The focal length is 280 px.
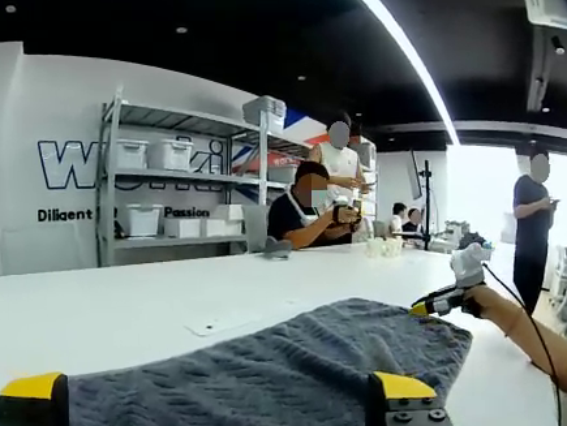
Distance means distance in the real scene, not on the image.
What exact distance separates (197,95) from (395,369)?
3200 millimetres

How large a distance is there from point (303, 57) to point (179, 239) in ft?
7.855

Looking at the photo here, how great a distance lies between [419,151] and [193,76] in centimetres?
602.9

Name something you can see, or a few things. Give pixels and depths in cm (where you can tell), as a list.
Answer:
- light strip (391, 29)
- black ceiling (145, 3)
- white lettered wall (14, 146): 141.9 cm

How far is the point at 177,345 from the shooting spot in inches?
13.70

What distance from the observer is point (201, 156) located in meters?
2.942

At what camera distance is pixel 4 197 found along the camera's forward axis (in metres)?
1.359

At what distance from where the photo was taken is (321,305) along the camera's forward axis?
23.14 inches

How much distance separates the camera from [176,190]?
2697 mm

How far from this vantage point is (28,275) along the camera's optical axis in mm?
567

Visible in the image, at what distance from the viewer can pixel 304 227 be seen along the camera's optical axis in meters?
1.615

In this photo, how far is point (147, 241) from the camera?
6.246 ft

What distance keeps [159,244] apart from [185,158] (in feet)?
2.350

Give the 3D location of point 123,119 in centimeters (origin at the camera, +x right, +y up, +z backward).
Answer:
(-138.2, 90.5, -207.6)

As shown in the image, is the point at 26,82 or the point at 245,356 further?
the point at 26,82

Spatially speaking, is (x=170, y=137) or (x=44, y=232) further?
(x=170, y=137)

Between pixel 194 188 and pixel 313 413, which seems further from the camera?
pixel 194 188

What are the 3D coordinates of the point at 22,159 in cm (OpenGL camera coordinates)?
(-211.0, 56.6, -149.4)
